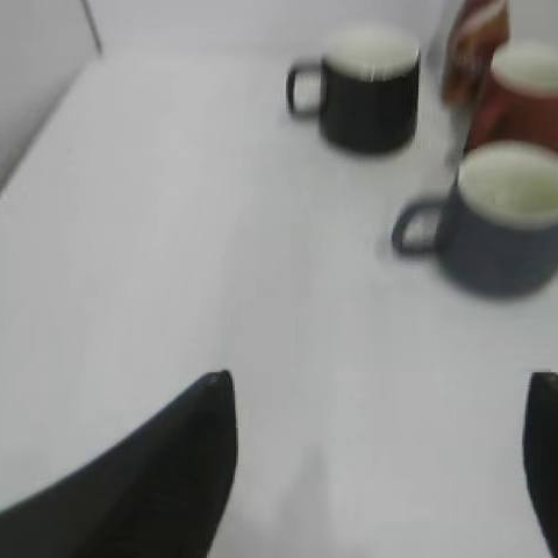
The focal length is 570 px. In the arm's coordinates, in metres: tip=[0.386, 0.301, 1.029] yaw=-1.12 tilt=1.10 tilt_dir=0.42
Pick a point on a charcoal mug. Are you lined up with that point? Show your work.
Charcoal mug: at (510, 221)
Going straight down, the gripper lands: below the picture
Gap right in the picture: about 0.091 m
Gap up in the picture: about 0.189 m
Picture right, in the arm's axes = (cos(yaw), sin(yaw)) = (cos(-1.12), sin(-1.12)) = (0.436, -0.900)
Picture up, in the arm's axes = (-sin(yaw), cos(yaw)) = (0.900, 0.436)
Move = gap right * picture right + gap up * picture up = 0.091 * (0.436, -0.900) + 0.189 * (0.900, 0.436) = (0.210, 0.001) m
New position = tip + move = (0.386, 0.301) + (0.210, 0.001) = (0.596, 0.302) m
Length of the move = sqrt(0.210^2 + 0.001^2) = 0.210 m
Lined up (within 0.02 m)? 0.210 >= 0.02, so no
